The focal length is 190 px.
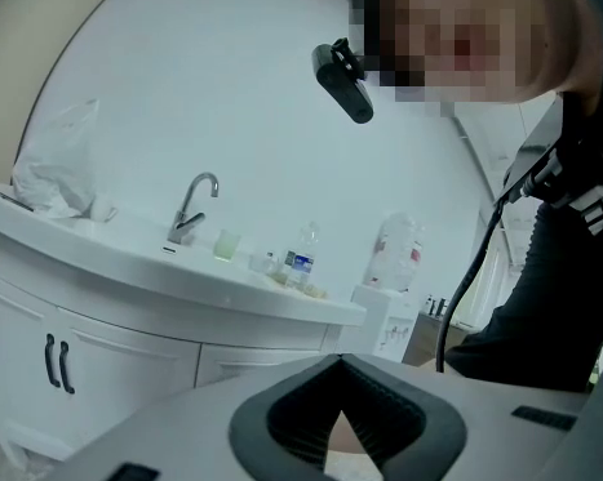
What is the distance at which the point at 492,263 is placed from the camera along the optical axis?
270.5cm

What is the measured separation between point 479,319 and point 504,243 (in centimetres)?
179.8

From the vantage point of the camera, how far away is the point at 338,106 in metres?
0.978

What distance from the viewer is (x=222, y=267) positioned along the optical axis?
2.189 ft

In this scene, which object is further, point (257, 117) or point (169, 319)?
point (257, 117)

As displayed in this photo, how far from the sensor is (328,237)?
1.003 metres

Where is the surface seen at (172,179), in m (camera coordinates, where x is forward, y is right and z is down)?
(0.691, -0.490, -0.234)

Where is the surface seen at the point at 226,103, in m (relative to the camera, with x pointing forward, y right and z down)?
(0.749, -0.331, -0.578)

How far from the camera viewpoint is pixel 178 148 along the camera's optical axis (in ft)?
2.267

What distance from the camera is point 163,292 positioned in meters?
0.275

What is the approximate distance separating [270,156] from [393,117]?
0.949 m

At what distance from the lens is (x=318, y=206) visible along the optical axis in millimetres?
967

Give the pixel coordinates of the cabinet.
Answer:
(93, 343)

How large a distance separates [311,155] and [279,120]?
0.221 meters

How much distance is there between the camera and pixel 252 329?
0.386m

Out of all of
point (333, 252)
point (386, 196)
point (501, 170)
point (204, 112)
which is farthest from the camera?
point (501, 170)

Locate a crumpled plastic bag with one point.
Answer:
(60, 173)

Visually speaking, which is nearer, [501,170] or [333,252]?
[333,252]

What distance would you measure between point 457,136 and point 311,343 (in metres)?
2.511
